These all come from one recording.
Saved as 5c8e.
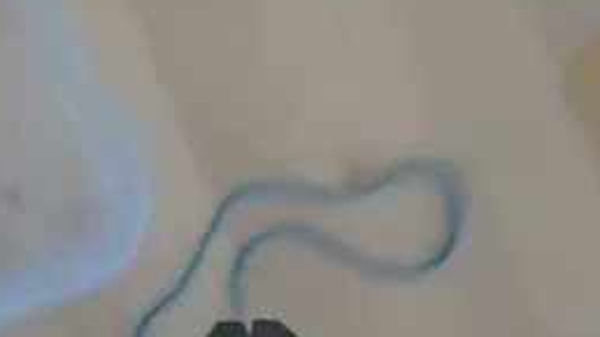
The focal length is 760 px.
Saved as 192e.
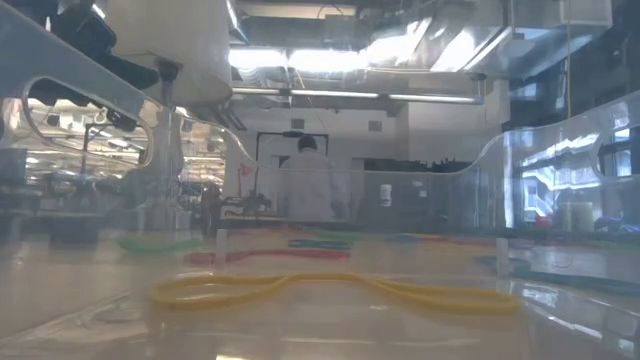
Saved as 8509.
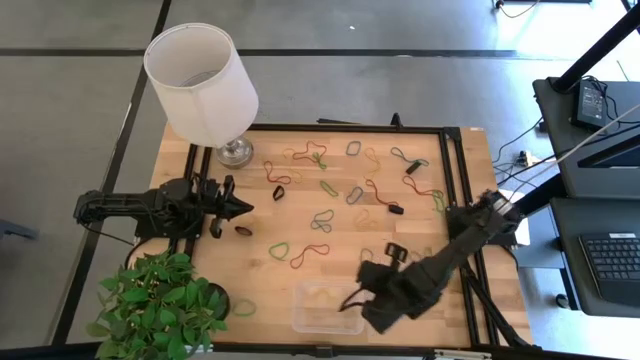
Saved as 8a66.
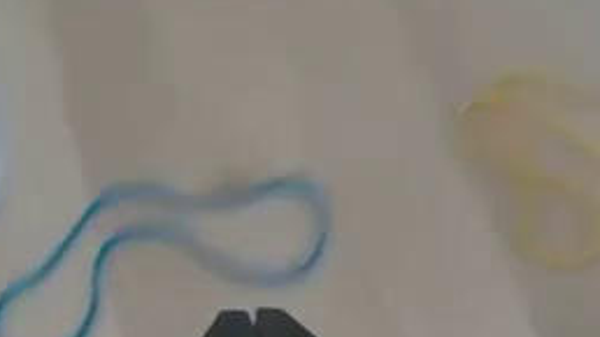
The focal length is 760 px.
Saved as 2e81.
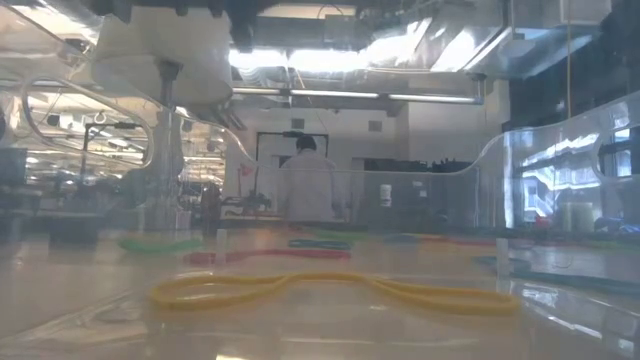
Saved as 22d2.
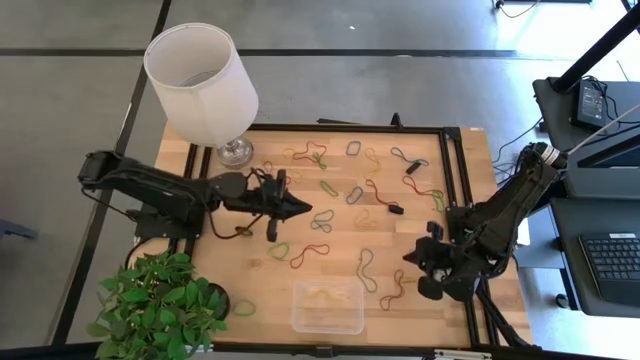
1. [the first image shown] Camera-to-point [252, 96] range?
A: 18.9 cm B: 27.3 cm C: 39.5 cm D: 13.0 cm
B
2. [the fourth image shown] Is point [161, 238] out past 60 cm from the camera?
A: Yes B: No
B
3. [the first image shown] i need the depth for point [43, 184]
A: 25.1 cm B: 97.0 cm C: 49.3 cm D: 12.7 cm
A
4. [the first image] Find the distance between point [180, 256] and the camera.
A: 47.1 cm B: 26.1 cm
B
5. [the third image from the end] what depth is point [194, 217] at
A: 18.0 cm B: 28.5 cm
B
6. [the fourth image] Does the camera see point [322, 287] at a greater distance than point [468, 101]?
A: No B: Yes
A
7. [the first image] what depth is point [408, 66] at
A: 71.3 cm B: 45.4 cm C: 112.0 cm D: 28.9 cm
D
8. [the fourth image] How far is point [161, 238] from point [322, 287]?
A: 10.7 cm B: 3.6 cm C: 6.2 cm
C
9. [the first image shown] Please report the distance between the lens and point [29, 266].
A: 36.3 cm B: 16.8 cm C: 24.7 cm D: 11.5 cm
C
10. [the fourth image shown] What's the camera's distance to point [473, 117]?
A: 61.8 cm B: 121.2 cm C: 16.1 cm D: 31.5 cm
D
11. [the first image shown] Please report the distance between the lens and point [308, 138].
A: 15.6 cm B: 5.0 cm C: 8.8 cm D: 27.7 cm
D
